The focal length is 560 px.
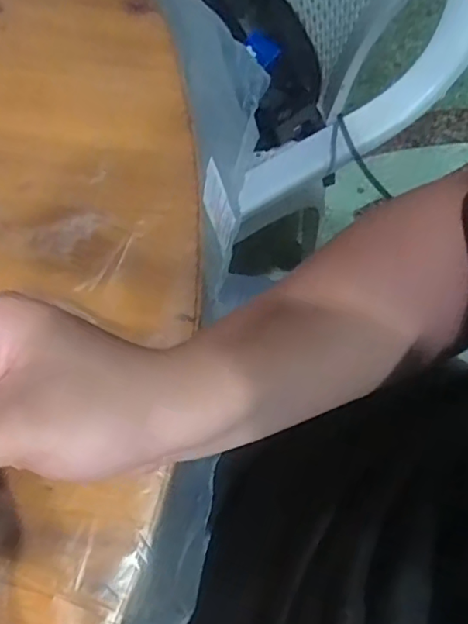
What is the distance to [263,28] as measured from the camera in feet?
2.932

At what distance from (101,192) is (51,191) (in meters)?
0.037

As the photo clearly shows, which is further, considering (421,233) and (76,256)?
(76,256)

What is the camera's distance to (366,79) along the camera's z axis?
4.809 feet

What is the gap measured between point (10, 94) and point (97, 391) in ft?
1.080

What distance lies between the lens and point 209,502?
0.396 metres

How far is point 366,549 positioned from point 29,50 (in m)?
0.446

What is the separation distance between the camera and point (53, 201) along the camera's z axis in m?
0.427

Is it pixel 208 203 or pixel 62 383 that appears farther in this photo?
pixel 208 203

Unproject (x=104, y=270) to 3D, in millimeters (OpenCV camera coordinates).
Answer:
(-94, -28, 410)

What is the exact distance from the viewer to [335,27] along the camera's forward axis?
824mm

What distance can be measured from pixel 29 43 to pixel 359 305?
35.1 cm

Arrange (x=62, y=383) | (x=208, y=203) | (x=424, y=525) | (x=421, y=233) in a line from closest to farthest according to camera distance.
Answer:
(x=62, y=383) < (x=424, y=525) < (x=421, y=233) < (x=208, y=203)

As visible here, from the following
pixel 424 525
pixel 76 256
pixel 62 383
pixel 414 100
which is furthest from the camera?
pixel 414 100

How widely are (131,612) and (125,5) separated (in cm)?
45.7

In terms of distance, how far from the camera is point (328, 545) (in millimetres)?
285

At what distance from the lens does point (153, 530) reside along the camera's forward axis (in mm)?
349

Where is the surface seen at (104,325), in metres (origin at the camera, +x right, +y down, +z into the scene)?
(-0.092, 0.012, 0.398)

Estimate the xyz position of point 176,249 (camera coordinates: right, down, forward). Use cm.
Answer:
(-4.3, -4.2, 42.0)

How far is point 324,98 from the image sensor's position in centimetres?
88.7

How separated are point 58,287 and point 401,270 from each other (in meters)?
0.230

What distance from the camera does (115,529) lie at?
34.2 cm

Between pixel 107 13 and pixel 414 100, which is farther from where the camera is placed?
pixel 414 100
